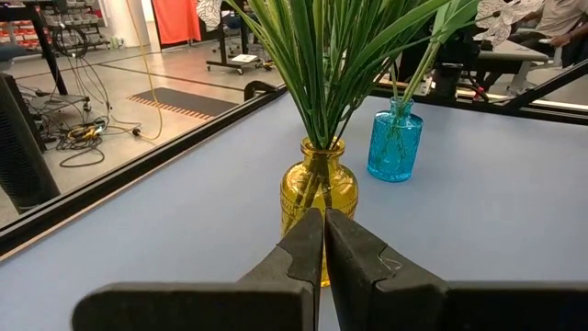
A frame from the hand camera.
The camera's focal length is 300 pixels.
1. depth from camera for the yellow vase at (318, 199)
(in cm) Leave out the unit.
21.4
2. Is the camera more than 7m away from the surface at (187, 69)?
no
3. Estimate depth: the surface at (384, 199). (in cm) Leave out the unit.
37.1
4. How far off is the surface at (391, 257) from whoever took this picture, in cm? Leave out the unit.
6.8
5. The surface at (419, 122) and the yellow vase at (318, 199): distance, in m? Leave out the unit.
0.234
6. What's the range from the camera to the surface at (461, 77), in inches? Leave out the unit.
27.6
